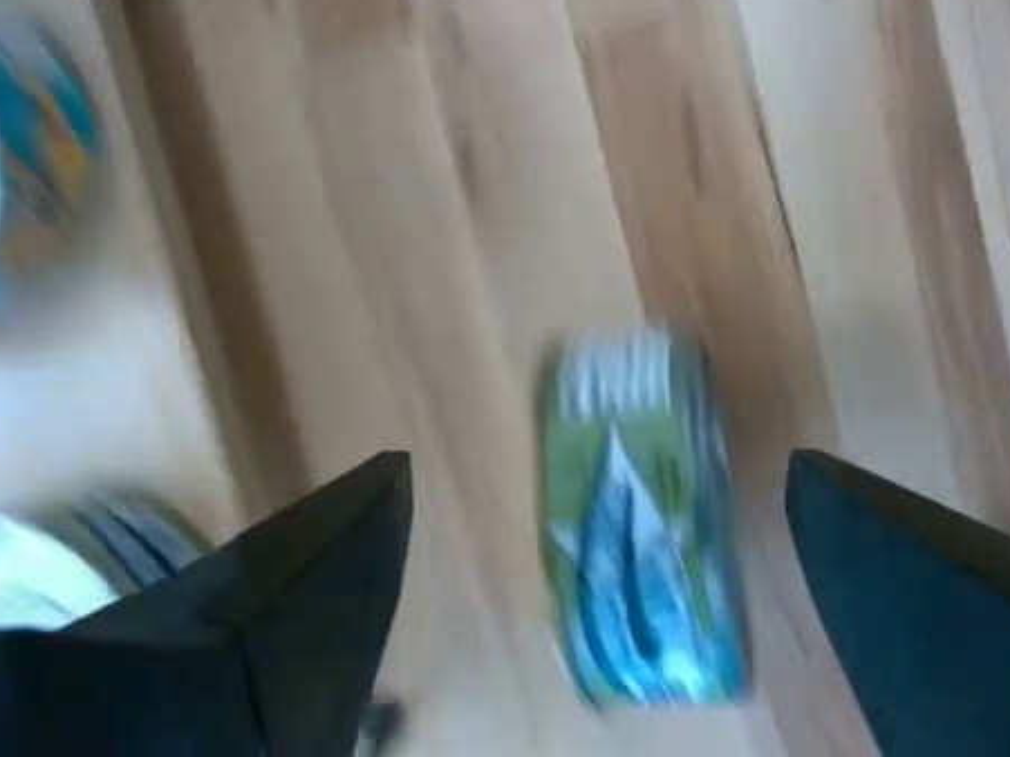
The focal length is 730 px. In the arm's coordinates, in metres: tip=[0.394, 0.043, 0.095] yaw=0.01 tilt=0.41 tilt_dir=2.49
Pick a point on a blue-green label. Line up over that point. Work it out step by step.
Blue-green label: at (639, 554)
Going straight down, the gripper lands at: (698, 393)
Error right in the picture ≈ -0.005 m
Error up in the picture ≈ -0.028 m
Picture right, in the arm's axes = (cos(yaw), sin(yaw)) = (cos(0.01), sin(0.01)) = (1.000, 0.010)
Picture up, in the arm's axes = (-sin(yaw), cos(yaw)) = (-0.010, 1.000)
Move = error right · picture right + error up · picture up = -0.005 · (1.000, 0.010) + (-0.028) · (-0.010, 1.000) = (-0.005, -0.028) m
Target = tip + move = (0.394, 0.043) + (-0.005, -0.028) = (0.389, 0.015) m
Distance to move = √((-0.005)² + (-0.028)²) = 0.028 m
Already lined up (within 0.02 m)? 0.028 ≥ 0.02, so no
